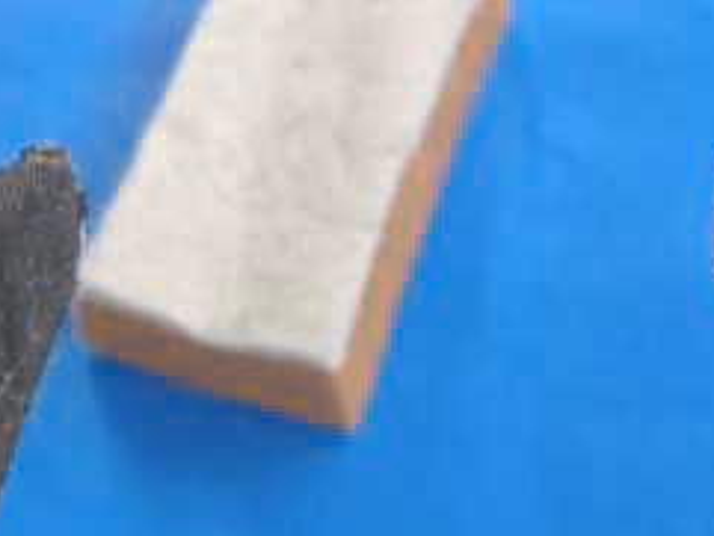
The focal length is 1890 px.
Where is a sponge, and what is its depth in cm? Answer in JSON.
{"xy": [297, 140], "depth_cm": 36.4}
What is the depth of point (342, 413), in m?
0.355
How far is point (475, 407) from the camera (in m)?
0.365
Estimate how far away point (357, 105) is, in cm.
36.8
